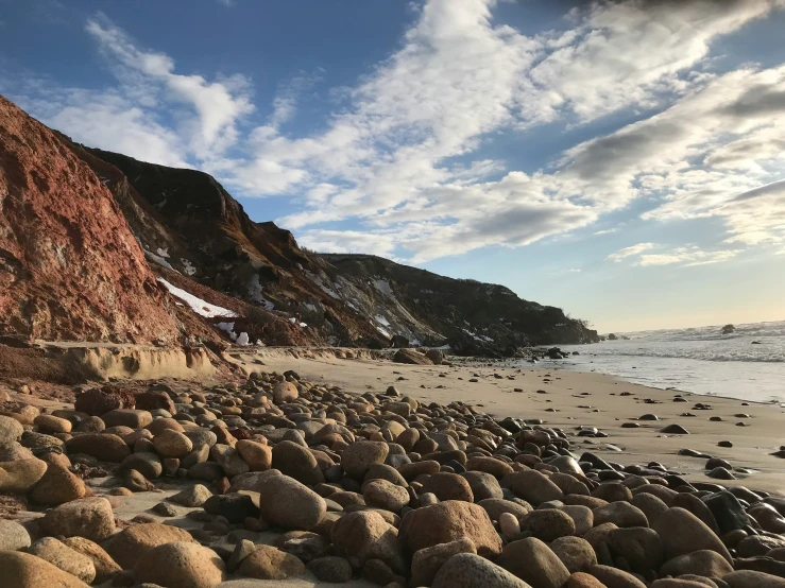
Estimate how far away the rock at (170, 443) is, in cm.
339.8
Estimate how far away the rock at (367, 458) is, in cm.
353.3
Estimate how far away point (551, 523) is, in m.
2.639
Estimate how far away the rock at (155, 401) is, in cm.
505.9
